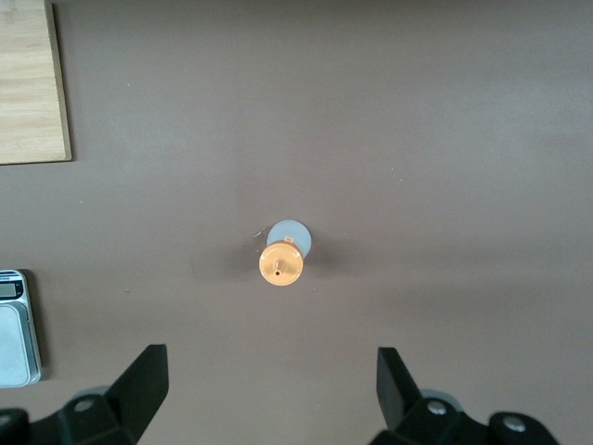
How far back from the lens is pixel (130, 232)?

It's about 595 mm away.

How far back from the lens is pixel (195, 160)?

It's about 576 mm away.

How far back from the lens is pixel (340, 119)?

It's about 560 mm away.

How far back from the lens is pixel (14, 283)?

It's about 592 mm away.

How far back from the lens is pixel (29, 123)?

It's about 560 mm away.

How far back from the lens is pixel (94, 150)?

It's about 579 mm away.

